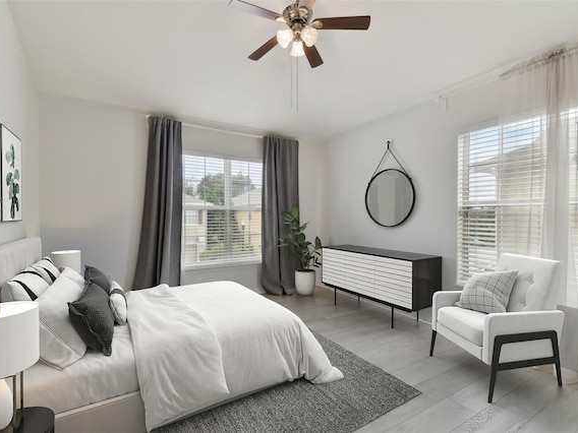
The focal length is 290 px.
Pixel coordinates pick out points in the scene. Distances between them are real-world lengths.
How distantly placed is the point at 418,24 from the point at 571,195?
183 centimetres

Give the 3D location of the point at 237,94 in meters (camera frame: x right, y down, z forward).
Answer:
(-0.59, -1.41, 3.32)

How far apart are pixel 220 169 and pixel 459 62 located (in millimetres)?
3165

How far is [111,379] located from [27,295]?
0.66 m

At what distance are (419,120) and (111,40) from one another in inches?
130

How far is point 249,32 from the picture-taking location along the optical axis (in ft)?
7.69

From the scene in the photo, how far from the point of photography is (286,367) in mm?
2082

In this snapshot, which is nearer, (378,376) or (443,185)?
(378,376)

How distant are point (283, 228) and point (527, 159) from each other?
10.4 ft

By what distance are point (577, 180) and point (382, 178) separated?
1965 millimetres

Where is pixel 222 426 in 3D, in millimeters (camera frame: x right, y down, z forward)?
(-403, 1266, 1736)

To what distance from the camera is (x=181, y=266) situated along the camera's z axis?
154 inches

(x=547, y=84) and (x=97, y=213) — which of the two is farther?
(x=97, y=213)

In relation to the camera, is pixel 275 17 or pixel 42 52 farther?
pixel 42 52

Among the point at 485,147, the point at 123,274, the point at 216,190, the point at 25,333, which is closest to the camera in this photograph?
the point at 25,333

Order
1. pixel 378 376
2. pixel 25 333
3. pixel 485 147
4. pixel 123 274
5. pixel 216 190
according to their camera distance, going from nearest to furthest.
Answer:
pixel 25 333 → pixel 378 376 → pixel 485 147 → pixel 123 274 → pixel 216 190

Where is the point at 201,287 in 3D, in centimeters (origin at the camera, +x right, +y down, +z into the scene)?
(-87, 70, 285)

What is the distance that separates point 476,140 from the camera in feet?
10.1

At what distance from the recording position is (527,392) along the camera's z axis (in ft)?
6.86

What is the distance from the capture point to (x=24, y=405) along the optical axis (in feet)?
4.48

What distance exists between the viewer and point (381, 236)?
161 inches

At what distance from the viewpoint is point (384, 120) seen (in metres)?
4.01

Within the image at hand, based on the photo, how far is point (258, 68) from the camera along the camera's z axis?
2854mm
